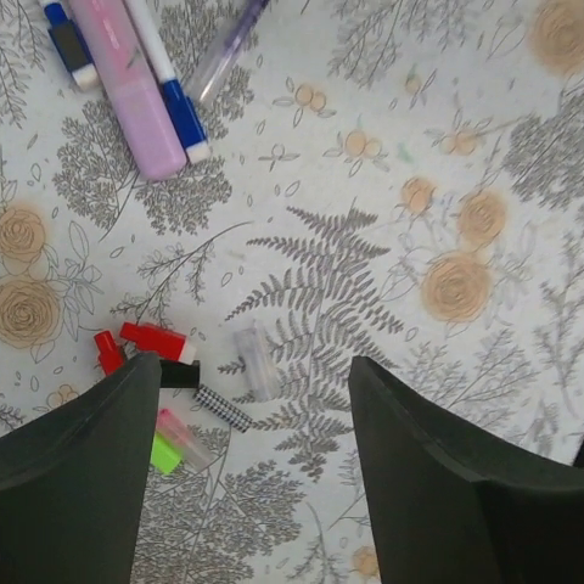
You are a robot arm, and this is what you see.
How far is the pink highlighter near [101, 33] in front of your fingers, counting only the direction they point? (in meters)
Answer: 0.171 meters from the fingertips.
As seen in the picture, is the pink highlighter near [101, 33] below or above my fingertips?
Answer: In the picture, the pink highlighter near [101, 33] is above the fingertips.
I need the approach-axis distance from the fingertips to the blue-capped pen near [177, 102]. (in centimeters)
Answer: Around 15.6 centimeters forward.
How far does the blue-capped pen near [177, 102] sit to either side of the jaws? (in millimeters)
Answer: 41 millimeters to the left to line up with the blue-capped pen near [177, 102].
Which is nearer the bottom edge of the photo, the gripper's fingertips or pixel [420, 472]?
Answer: Pixel [420, 472] is closer to the bottom edge than the gripper's fingertips.
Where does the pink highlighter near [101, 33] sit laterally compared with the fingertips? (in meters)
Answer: For the pink highlighter near [101, 33]: 0.075 meters to the left.
